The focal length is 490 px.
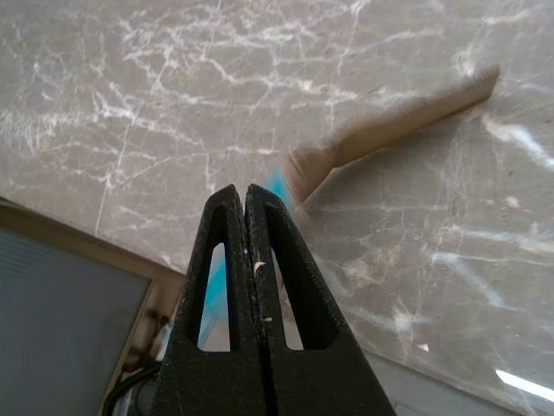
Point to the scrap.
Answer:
(281, 188)

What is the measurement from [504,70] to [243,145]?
0.407 feet

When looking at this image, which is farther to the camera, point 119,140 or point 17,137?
point 17,137

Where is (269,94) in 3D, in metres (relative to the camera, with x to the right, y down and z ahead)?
(-0.005, -0.062, 0.270)

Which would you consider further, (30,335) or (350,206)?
(30,335)

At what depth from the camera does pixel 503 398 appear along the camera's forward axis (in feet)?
0.560

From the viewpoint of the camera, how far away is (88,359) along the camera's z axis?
1.154 meters

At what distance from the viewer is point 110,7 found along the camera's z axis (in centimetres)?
38.9

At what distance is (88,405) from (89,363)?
0.118 m

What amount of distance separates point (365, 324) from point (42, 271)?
0.981 meters

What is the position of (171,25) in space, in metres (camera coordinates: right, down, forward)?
(-0.075, -0.129, 0.338)

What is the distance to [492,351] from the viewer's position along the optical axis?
0.580 ft

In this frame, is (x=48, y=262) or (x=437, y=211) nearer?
(x=437, y=211)

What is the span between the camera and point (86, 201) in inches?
12.58

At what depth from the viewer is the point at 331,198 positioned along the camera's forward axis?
0.230 m

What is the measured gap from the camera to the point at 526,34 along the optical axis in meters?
0.215

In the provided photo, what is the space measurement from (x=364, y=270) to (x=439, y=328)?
1.44 inches

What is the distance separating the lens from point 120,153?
1.047 feet
